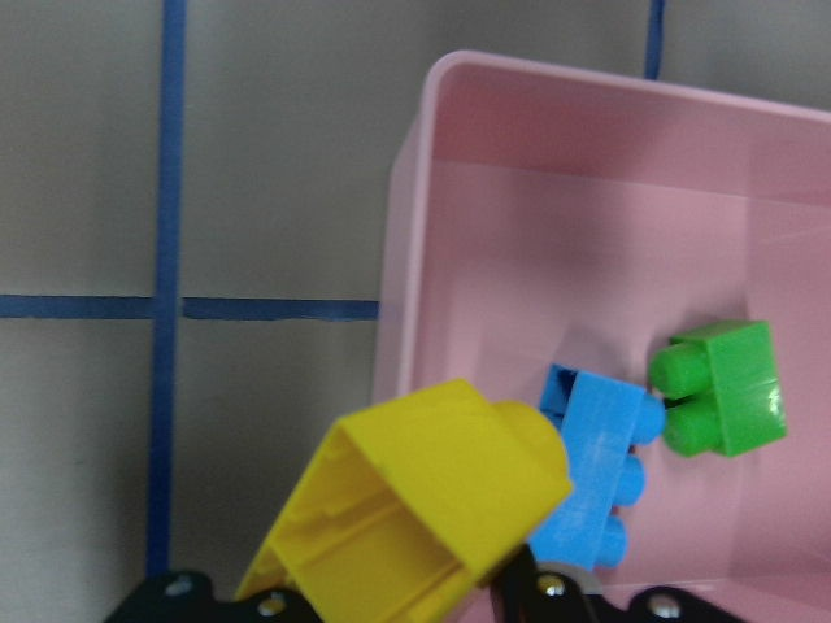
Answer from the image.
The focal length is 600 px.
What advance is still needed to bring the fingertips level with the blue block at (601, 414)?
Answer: around 11.6 centimetres
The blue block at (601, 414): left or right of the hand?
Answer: right
